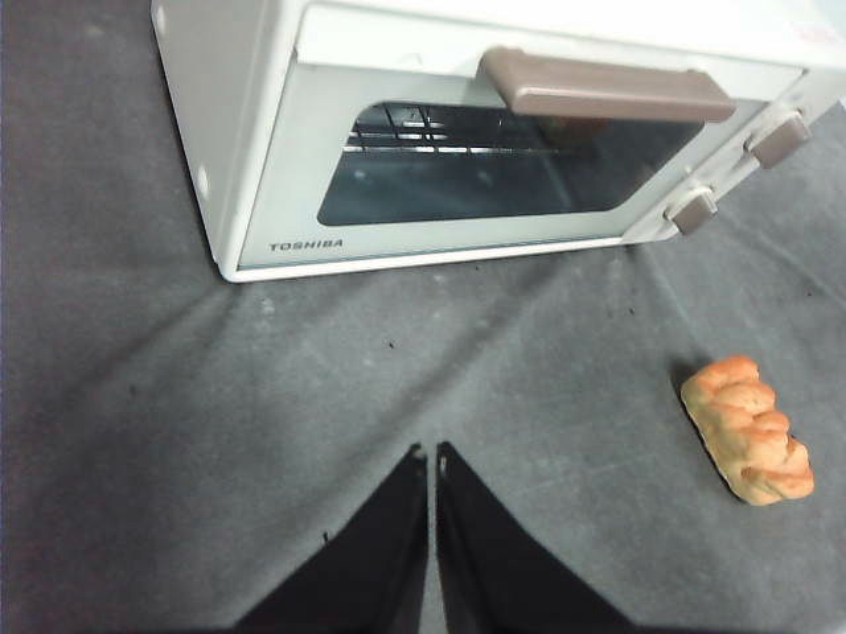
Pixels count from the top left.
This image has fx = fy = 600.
Relative to the hand, does the bread near x=747, y=428 fall on the left or right? -> Right
remaining TCP advance to the bread near x=747, y=428? -> 240mm
